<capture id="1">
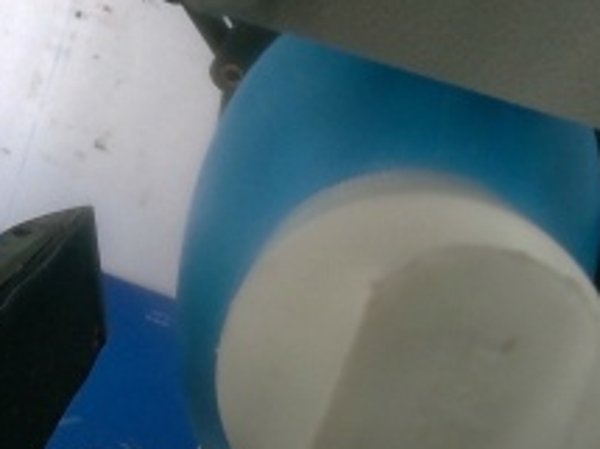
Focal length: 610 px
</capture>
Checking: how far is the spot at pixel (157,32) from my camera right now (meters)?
0.342 m
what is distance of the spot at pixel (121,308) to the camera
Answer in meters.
0.348 m
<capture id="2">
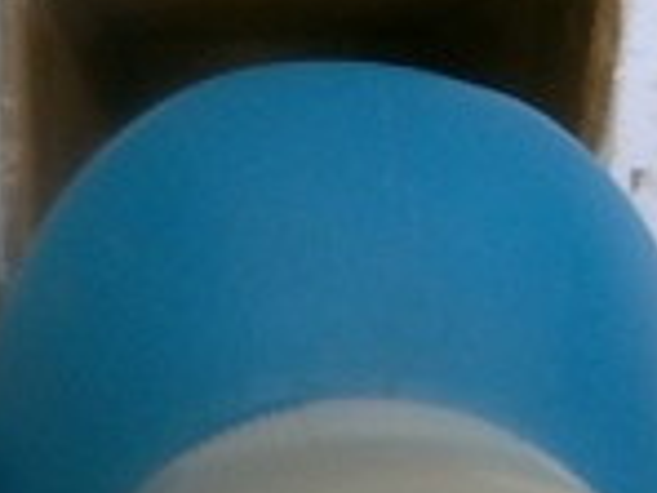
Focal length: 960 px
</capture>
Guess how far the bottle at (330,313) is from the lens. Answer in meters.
0.074 m
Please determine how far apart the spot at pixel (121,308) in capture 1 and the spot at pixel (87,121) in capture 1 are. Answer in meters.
0.112 m
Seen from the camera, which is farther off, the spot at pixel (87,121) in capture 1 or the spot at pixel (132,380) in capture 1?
The spot at pixel (87,121) in capture 1
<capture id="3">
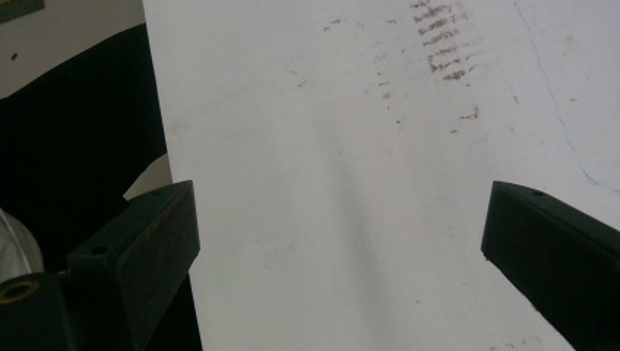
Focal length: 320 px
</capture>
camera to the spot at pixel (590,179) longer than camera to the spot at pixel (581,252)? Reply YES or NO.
YES
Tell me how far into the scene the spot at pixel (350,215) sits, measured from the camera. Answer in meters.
0.241 m
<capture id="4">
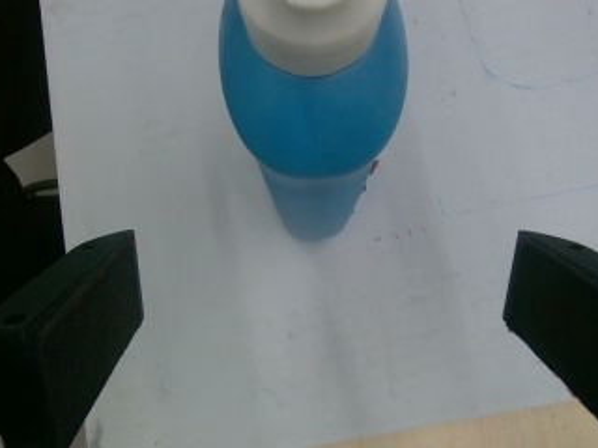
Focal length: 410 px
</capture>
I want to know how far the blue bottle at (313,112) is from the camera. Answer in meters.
0.103 m
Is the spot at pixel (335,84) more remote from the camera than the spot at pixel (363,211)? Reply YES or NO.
NO
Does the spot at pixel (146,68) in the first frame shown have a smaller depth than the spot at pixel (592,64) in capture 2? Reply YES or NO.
NO
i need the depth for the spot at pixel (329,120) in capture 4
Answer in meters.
0.104 m
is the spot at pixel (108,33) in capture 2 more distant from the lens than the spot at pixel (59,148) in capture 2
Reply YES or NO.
YES
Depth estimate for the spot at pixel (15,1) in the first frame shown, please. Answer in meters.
0.340 m
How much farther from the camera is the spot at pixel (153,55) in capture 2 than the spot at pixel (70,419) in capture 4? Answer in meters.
0.220 m
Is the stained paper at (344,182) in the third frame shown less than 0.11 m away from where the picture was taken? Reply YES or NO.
NO
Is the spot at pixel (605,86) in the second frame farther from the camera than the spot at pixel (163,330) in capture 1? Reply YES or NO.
NO
